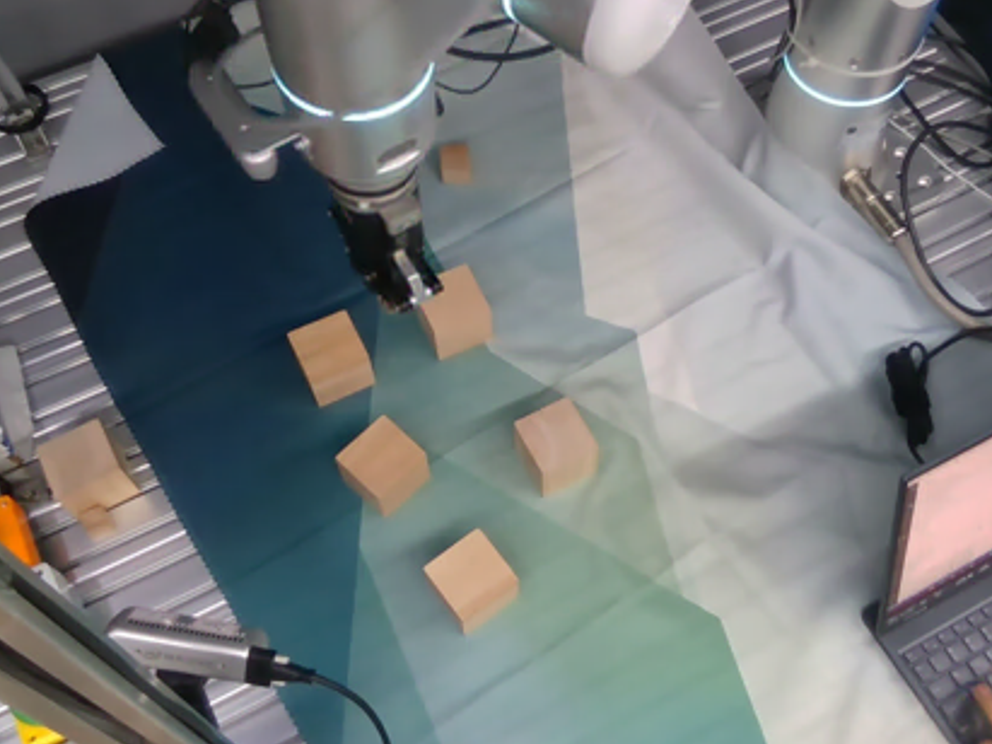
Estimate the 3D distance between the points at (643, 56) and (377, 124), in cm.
16.8
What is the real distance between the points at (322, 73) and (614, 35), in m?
0.168
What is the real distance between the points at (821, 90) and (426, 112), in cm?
50.1
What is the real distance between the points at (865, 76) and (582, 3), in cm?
50.5
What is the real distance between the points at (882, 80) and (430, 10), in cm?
57.2
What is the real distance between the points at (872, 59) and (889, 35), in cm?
3.0
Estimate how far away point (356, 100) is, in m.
0.661
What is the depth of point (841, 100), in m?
1.076
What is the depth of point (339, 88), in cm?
64.9
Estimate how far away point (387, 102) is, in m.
0.673
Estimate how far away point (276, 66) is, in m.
0.665
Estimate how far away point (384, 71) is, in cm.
64.8
